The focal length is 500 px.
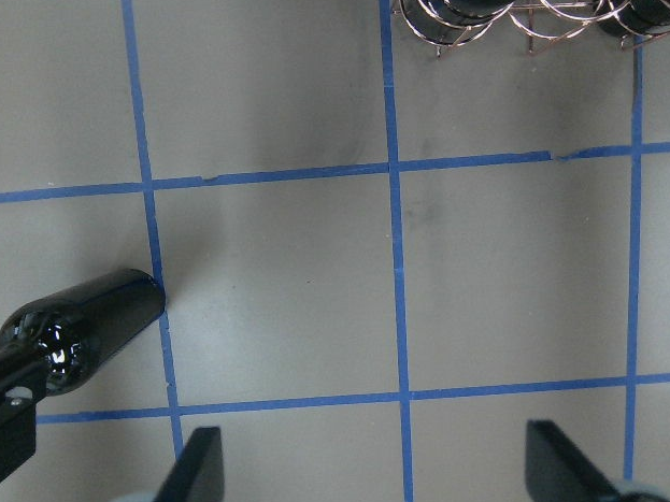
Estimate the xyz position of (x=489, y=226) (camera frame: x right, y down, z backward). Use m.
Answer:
(0.155, -0.025, -0.495)

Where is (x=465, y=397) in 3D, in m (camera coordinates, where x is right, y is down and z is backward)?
(0.137, 0.154, -0.525)

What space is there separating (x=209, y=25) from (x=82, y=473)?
0.489 metres

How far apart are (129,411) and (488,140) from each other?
46.5cm

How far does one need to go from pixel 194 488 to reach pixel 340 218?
1.285 ft

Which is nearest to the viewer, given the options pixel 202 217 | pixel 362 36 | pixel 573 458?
pixel 573 458

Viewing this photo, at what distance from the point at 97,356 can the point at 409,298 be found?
28.9 cm

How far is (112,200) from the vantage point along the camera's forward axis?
0.495 meters

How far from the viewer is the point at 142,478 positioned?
544mm

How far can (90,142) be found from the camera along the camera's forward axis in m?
0.486

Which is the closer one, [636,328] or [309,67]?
[309,67]

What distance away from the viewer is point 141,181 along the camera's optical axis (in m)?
0.492

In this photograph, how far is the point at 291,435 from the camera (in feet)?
1.752

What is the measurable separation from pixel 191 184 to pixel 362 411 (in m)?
0.294

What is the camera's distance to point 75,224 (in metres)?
0.500

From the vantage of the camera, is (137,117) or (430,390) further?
(430,390)

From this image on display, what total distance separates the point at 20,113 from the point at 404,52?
37.6cm

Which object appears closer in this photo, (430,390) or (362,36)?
(362,36)

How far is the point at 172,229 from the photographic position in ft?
1.638

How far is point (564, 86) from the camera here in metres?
0.472

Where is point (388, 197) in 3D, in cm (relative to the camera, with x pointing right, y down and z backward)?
(5.3, -5.3, -49.2)

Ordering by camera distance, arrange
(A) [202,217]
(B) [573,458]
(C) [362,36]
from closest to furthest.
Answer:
(B) [573,458] → (C) [362,36] → (A) [202,217]

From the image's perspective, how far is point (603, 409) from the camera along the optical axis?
525mm
